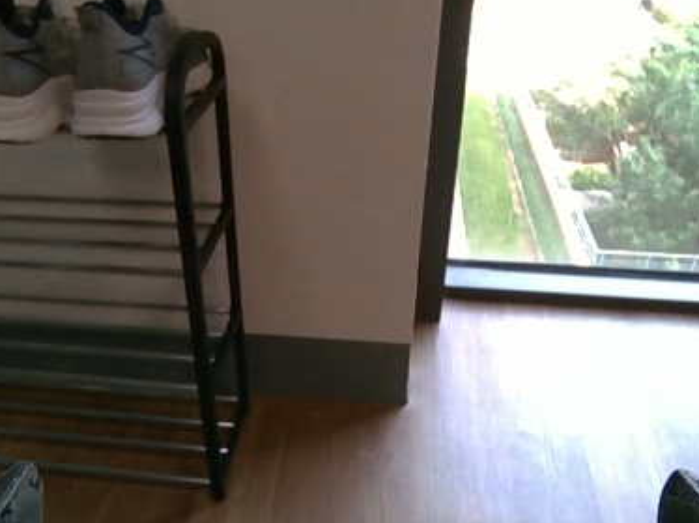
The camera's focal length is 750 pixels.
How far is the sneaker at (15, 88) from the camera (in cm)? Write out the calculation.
Real span ~ 13.1 cm
Edges: (15, 4), (15, 141)
Apparent span = 141 - 4 = 137 px
Depth = focal length * real span / apparent span = 750 * 13.1 / 137 = 71.7 cm
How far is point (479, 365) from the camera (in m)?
1.24
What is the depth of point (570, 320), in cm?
133.9
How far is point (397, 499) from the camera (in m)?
1.00
